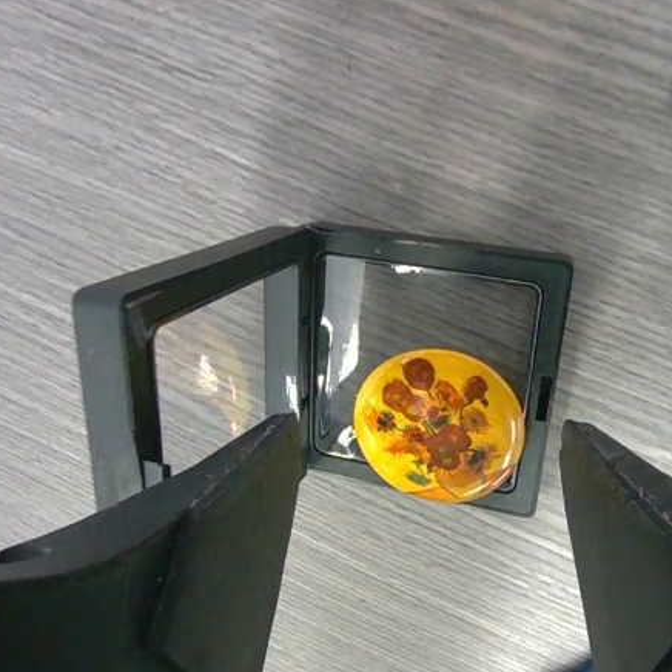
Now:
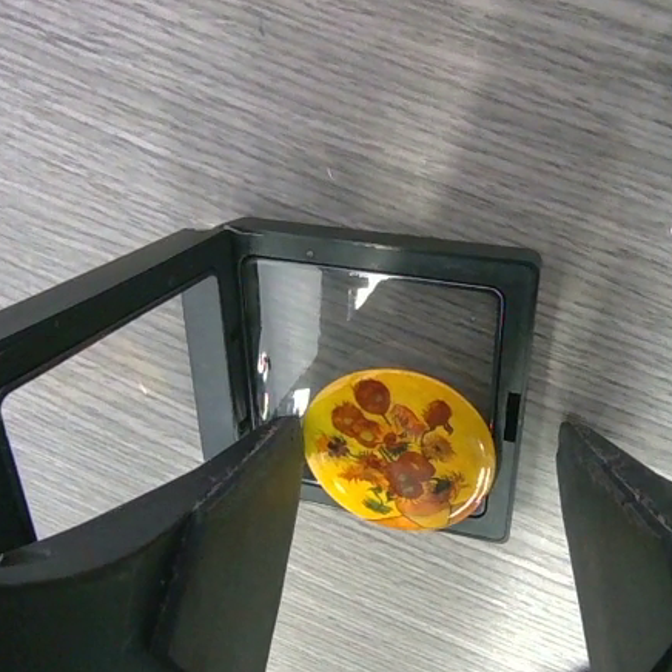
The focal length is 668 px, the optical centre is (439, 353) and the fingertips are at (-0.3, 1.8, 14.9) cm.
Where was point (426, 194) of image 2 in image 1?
[477, 206]
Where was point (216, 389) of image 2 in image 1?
[285, 370]
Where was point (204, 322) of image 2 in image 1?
[280, 310]
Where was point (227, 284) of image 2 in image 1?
[304, 276]
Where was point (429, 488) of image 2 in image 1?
[465, 459]
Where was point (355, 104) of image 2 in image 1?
[423, 129]
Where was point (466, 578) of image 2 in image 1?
[492, 559]
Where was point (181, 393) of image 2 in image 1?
[242, 380]
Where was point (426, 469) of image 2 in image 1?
[463, 440]
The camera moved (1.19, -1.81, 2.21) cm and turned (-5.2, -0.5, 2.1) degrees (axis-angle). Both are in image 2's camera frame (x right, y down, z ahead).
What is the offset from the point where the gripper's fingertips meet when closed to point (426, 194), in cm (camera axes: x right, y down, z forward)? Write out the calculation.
Same point in image 1: (477, 206)
Lens distortion: small
With the camera's turn undone = (477, 206) rotated by (5.2, 0.5, -2.1) degrees = (477, 139)
Parallax in y = 139 - 194 = -55 px
Pixels from centre = 139 - 353 = -214 px
Depth = (focal length * move down - pixels from centre * move ahead) / parallax = (668 * (-1.81) - (-214) * 2.21) / (-55) = (-1209.08 - (-472.94)) / (-55) = -736.14 / (-55) = 13.4 cm
Right of the camera = (x - centre x) * depth / focal length = (426 - 439) * 13.4 / 668 = -0.3 cm
Down from the camera = (y - centre y) * depth / focal length = (194 - 353) * 13.4 / 668 = -3.2 cm
Offset = (right, down, depth) - fingertips = (-0.3, -3.2, 13.4) - (-0.3, 1.8, 14.9) = (0.0, -5.0, -1.5) cm
Between the fingers? no
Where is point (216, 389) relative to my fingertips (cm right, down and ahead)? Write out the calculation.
Same point in image 1: (285, 370)
Lens distortion: small
With the camera's turn undone = (285, 370) rotated by (5.2, 0.5, -2.1) degrees = (291, 315)
Parallax in x = 291 - 216 = 75 px
Pixels from centre = 291 - 439 = -148 px
Depth = (focal length * move right - pixels from centre * move ahead) / parallax = (668 * 1.19 - (-148) * 2.21) / 75 = (794.92 - (-327.08)) / 75 = 1122 / 75 = 15.0 cm
Right of the camera = (x - centre x) * depth / focal length = (216 - 439) * 15.0 / 668 = -5.0 cm
Down from the camera = (y - centre y) * depth / focal length = (389 - 353) * 15.0 / 668 = 0.8 cm
Offset = (right, down, depth) - fingertips = (-5.0, 0.8, 15.0) - (-0.3, 1.8, 14.9) = (-4.7, -1.0, 0.1) cm
Between the fingers? maybe
